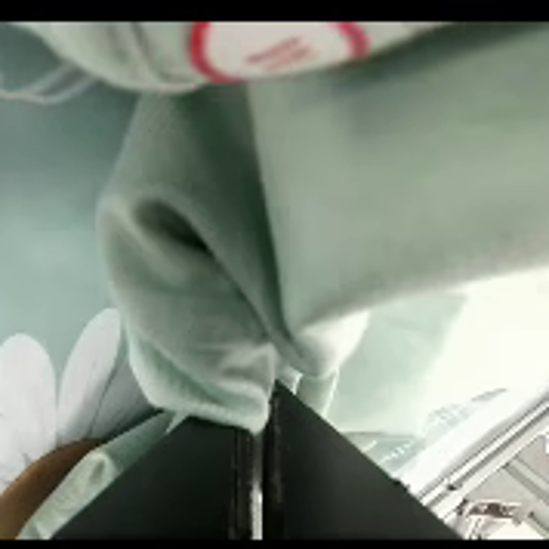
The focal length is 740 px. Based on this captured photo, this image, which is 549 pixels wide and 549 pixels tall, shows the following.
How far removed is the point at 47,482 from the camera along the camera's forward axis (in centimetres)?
19.4

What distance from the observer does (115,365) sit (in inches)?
7.48

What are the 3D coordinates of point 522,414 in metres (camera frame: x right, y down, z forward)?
(0.155, 0.088, 0.462)

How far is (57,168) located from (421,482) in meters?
0.311

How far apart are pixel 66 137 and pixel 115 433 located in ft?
0.300

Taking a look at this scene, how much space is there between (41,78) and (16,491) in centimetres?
10.9

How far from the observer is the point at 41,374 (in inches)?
6.86

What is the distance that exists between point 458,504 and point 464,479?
0.088 feet

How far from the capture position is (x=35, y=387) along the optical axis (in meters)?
0.175

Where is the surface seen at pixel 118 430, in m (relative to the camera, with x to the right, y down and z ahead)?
(-0.043, 0.043, 0.203)

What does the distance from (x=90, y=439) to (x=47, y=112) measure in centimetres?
9.4

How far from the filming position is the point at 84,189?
0.155 meters

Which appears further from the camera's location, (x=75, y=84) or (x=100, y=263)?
(x=100, y=263)

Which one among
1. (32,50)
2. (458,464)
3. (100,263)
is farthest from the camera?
(458,464)

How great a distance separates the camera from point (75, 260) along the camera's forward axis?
0.163 metres

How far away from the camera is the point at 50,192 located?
0.150 m

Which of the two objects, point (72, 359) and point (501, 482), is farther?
point (501, 482)

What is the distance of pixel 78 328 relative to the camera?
0.572 feet

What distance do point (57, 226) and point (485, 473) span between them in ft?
1.247

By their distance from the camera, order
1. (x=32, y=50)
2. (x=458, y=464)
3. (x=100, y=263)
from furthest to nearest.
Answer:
(x=458, y=464), (x=100, y=263), (x=32, y=50)

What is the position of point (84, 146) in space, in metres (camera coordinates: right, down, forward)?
(-0.038, -0.026, 0.149)

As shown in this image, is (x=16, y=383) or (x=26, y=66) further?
(x=16, y=383)

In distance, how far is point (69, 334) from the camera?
17.4cm
